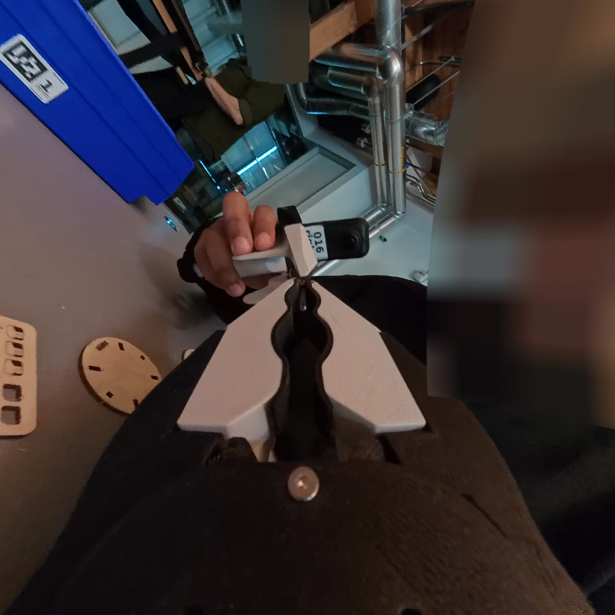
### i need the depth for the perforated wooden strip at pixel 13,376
10.1 centimetres.

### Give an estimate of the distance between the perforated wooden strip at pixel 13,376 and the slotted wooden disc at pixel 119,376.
It comes to 4.9 centimetres.

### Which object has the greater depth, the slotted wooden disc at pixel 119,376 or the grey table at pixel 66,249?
I'd go with the grey table.

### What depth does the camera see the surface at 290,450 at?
26.8 centimetres, roughly.

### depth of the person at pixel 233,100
Approximately 153.9 centimetres.

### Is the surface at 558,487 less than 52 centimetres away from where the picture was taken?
Yep

